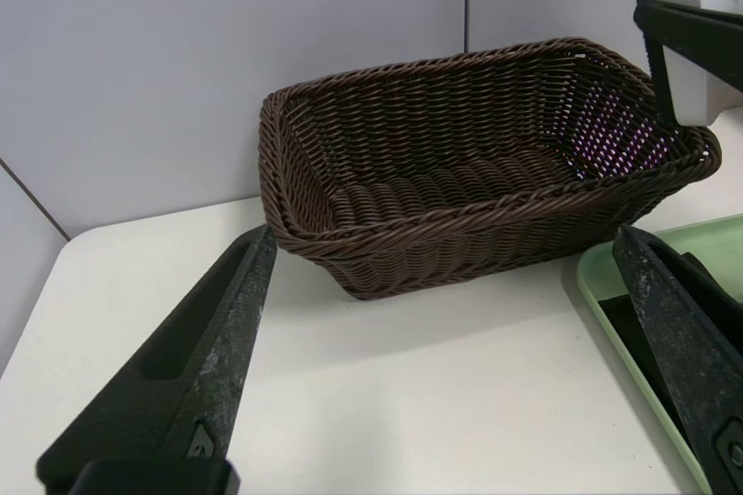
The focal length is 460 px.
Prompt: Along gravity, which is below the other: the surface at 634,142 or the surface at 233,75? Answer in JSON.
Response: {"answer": "surface at 634,142"}

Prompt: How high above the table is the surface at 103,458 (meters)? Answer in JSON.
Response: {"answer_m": 0.218}

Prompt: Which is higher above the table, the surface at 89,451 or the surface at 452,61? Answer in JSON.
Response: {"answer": "surface at 89,451"}

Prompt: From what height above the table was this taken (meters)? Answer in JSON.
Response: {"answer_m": 0.277}

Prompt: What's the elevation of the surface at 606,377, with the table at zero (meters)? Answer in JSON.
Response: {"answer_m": 0.000}

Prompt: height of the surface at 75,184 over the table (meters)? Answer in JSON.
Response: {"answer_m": 0.052}

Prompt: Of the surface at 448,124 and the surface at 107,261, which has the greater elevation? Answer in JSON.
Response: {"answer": "surface at 448,124"}

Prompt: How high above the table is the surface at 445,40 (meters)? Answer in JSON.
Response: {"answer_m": 0.123}

